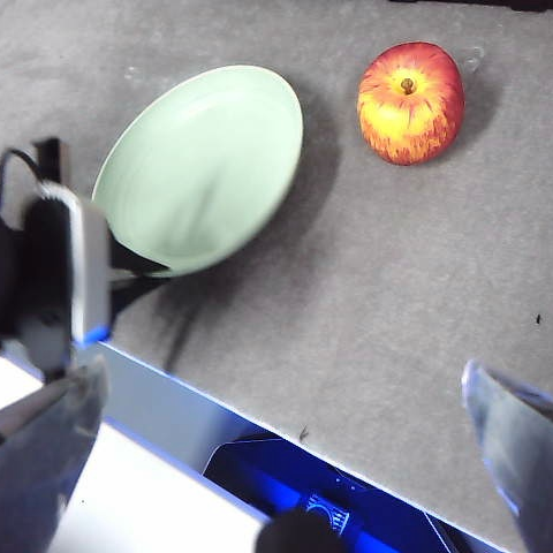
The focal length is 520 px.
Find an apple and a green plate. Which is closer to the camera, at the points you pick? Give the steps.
Apple: pixel (410, 103), depth ≈ 32.0 cm
Green plate: pixel (202, 161), depth ≈ 45.2 cm
Compare the depths: 32.0 < 45.2
Closer: apple
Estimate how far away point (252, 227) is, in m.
0.38
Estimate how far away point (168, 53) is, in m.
0.52
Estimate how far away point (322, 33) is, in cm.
45.1
